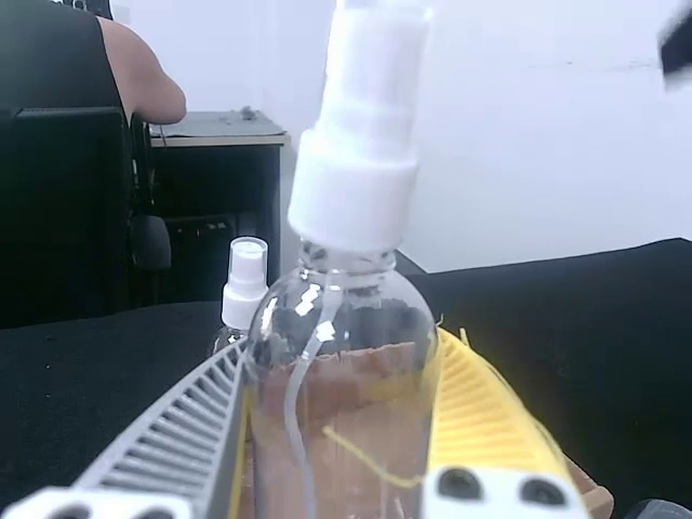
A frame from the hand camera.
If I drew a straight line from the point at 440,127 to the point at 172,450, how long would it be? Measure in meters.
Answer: About 1.325 meters.
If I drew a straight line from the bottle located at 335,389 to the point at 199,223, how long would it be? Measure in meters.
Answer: About 1.770 meters.
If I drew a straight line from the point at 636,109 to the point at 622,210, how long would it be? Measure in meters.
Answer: About 0.164 meters.
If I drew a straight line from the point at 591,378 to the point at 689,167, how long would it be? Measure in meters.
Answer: About 0.507 meters.
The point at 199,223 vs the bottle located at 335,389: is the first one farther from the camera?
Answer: Yes.
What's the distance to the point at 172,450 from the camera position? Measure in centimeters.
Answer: About 8.5 centimeters.
